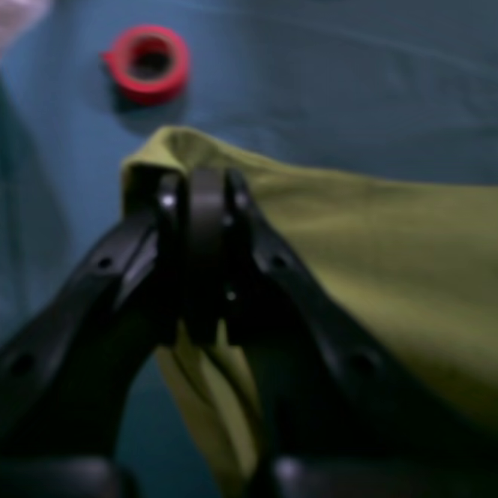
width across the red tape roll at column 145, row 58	5 cm
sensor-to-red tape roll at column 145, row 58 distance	26 cm
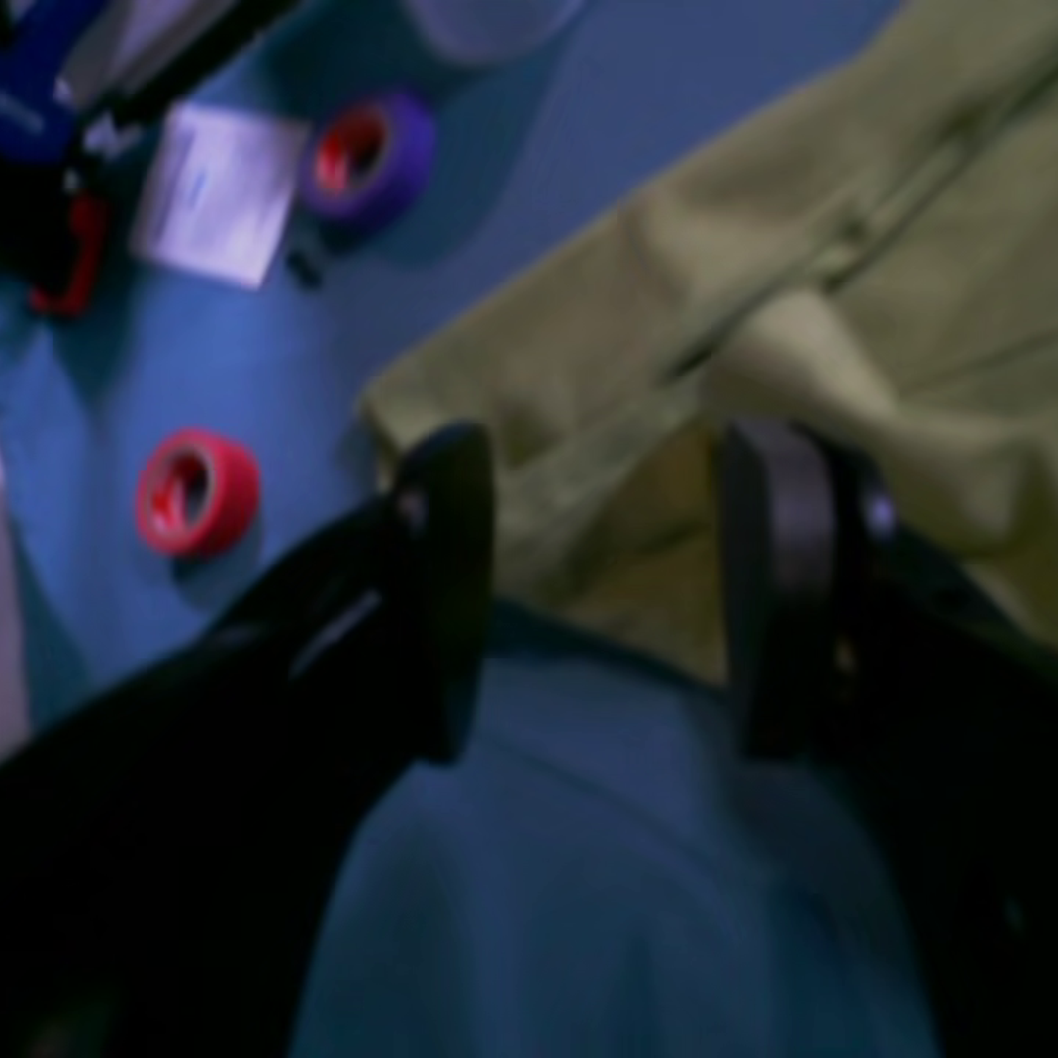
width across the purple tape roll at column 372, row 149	6 cm
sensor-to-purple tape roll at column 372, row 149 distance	29 cm
